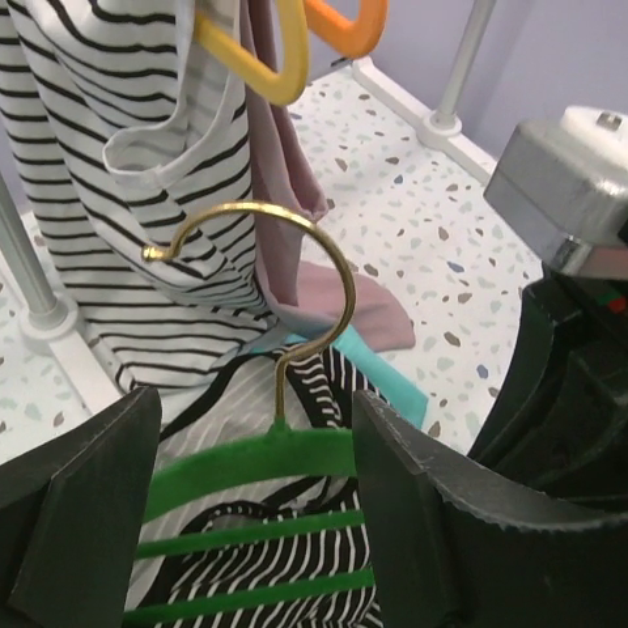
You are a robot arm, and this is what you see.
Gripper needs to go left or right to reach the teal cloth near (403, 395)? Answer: right
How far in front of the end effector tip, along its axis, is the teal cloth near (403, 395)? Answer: approx. 180 mm
